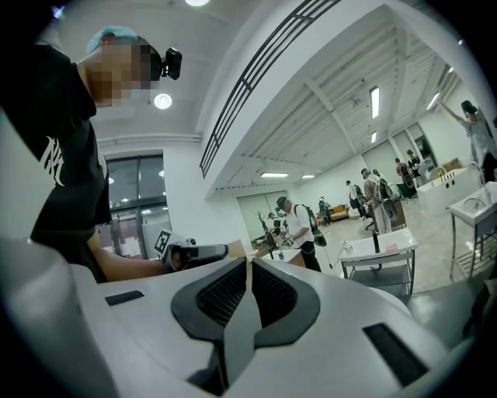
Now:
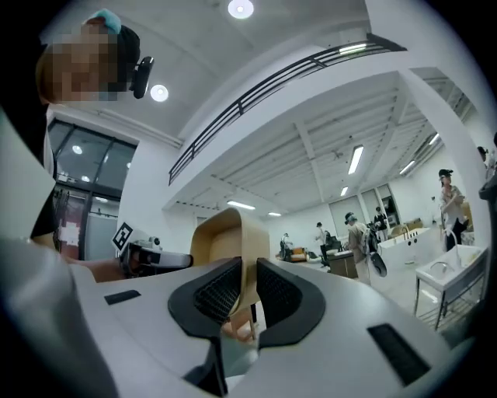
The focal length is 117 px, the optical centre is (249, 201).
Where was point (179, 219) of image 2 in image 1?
[222, 203]
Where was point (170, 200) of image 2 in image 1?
[209, 190]
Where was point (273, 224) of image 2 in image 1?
[309, 186]
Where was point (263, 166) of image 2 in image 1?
[286, 132]
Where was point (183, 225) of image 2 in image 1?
[227, 208]
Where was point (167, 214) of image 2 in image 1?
[210, 203]
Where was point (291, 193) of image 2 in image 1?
[320, 151]
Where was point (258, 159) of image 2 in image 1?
[279, 126]
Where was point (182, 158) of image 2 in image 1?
[207, 150]
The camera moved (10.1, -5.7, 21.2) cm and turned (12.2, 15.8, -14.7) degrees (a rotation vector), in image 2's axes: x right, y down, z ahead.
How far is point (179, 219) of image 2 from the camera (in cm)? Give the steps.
Same point in image 1: (222, 203)
Lens distortion: too large to triangulate
Depth by eye ≈ 342.9 cm
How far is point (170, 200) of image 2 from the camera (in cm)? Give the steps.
Same point in image 1: (209, 190)
Lens distortion: too large to triangulate
Depth by eye ≈ 260.8 cm
